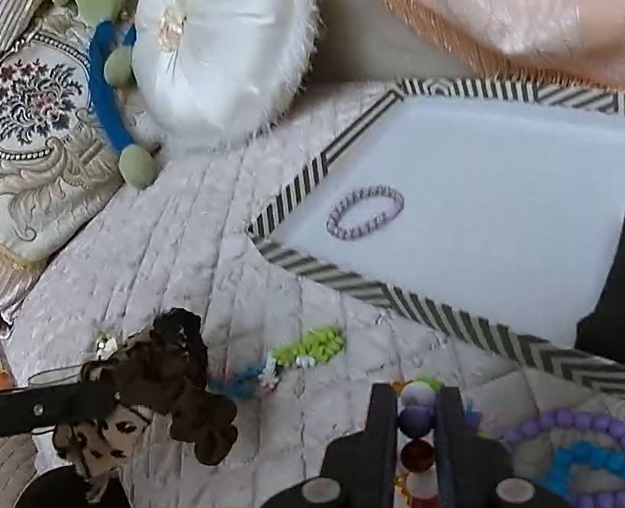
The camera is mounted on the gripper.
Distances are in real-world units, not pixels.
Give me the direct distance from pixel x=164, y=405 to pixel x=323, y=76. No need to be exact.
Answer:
595 millimetres
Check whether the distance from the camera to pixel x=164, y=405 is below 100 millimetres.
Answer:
no
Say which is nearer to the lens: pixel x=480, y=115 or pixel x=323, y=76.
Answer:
pixel x=480, y=115
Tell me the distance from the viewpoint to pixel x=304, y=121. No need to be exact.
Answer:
576 millimetres
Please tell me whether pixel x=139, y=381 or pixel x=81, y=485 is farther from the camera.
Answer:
pixel x=81, y=485
